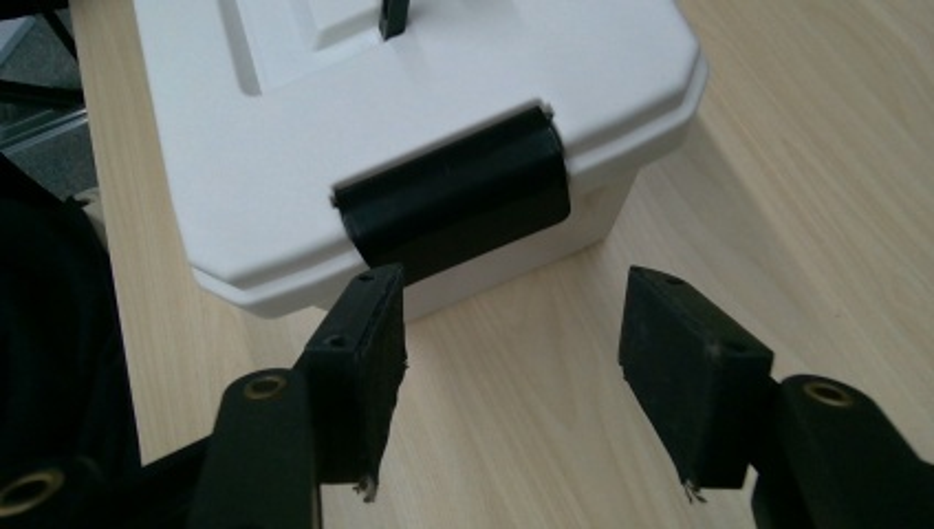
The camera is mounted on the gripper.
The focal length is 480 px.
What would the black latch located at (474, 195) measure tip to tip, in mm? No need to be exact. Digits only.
67
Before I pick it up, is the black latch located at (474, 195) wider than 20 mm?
yep
